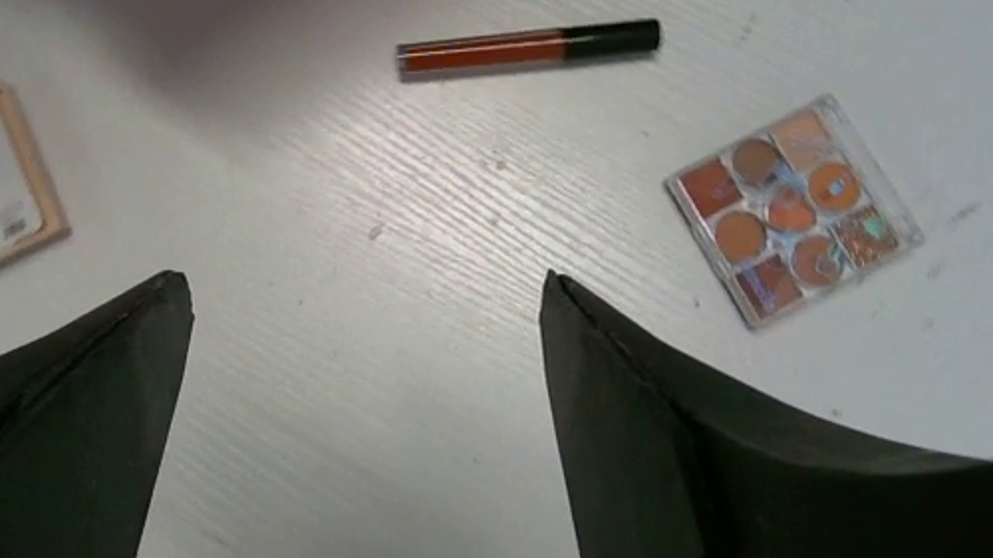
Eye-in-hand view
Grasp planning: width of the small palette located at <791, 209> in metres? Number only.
0.075

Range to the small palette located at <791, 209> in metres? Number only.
0.295

